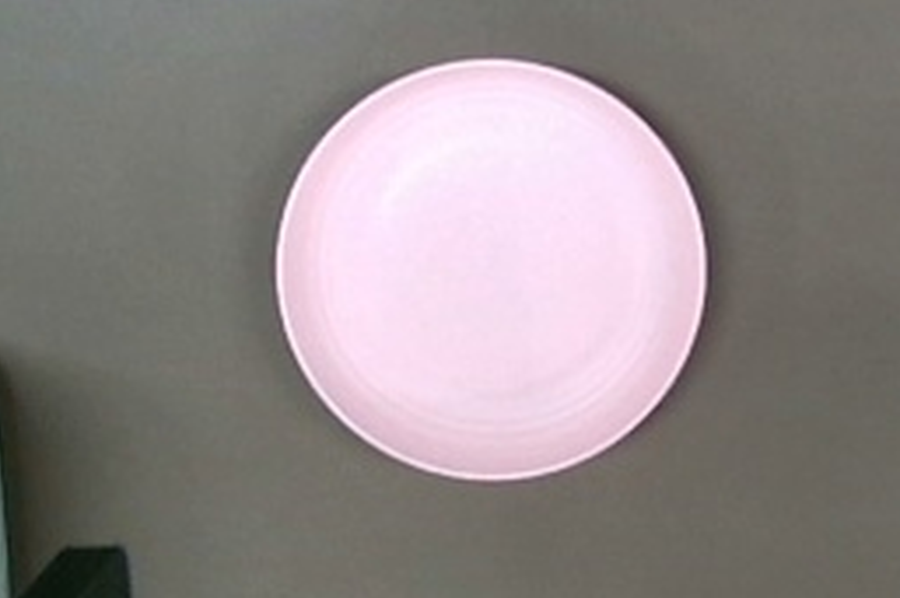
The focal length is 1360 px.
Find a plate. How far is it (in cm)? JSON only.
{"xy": [492, 250], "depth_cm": 65.3}
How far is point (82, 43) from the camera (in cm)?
64.4
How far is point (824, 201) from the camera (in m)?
0.658
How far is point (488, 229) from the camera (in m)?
0.652
